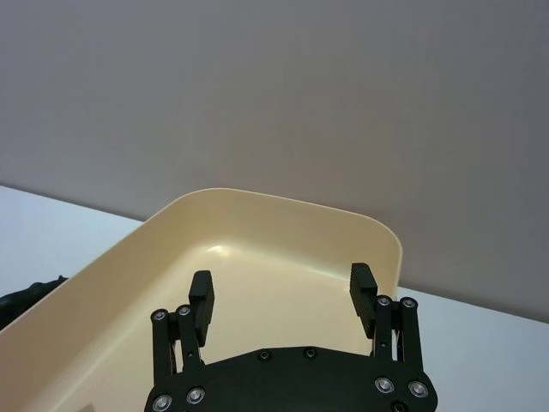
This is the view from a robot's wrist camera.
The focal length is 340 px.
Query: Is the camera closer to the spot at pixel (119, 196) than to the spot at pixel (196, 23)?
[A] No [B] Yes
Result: A
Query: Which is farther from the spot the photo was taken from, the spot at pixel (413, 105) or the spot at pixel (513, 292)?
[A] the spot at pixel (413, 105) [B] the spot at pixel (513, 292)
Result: B
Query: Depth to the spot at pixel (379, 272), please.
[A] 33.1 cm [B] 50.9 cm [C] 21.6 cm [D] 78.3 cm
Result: A
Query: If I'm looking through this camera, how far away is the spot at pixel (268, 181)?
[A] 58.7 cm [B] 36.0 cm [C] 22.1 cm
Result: B
